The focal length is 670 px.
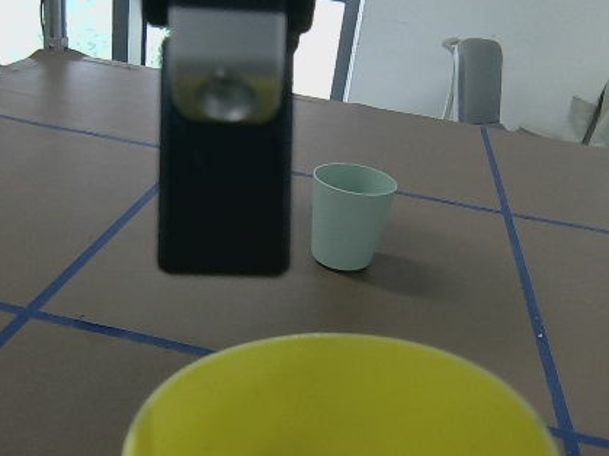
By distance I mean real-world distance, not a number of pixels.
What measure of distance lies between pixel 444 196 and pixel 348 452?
0.72 meters

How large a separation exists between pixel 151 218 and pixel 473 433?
57.2 centimetres

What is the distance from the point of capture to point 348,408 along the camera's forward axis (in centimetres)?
15.7

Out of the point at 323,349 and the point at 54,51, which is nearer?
the point at 323,349

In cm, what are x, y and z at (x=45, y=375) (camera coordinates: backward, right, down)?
(-44.2, -17.3, 9.9)

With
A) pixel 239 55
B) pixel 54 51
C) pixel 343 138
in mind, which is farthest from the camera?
pixel 54 51

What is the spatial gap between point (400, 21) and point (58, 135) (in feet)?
5.17

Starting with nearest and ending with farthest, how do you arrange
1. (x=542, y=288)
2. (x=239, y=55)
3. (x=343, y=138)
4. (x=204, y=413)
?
(x=239, y=55)
(x=204, y=413)
(x=542, y=288)
(x=343, y=138)

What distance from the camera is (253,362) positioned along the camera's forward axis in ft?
0.50

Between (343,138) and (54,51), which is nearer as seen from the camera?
(343,138)

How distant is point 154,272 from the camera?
58.4cm

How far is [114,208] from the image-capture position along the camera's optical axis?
688 mm

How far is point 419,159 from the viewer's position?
97.3 cm

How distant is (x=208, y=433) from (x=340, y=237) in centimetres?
47.7

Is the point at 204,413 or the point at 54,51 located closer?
the point at 204,413

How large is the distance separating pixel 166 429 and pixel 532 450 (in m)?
0.07

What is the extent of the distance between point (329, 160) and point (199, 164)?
834 mm

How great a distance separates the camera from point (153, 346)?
49.0 cm

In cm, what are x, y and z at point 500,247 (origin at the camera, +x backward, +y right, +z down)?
(-74.0, 21.3, 2.2)

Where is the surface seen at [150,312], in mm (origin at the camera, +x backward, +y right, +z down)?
(-528, -122, 67)

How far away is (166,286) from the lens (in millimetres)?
567

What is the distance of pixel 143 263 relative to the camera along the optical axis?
1.957ft

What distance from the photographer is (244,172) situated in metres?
0.09
